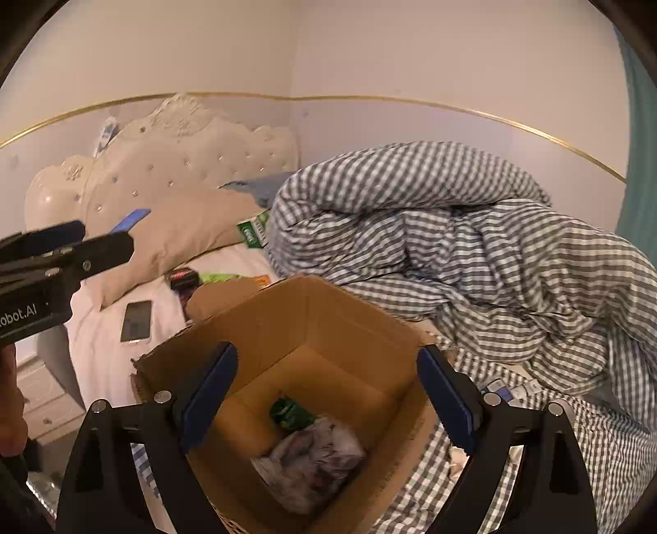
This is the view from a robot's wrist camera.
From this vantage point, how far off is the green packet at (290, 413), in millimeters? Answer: 295 millimeters
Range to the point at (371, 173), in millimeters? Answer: 410 millimeters
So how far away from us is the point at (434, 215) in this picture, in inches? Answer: 18.8 inches
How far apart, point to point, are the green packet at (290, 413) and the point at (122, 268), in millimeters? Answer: 553 millimeters
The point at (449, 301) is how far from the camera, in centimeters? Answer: 47.7 centimeters
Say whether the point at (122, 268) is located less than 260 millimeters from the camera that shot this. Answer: No
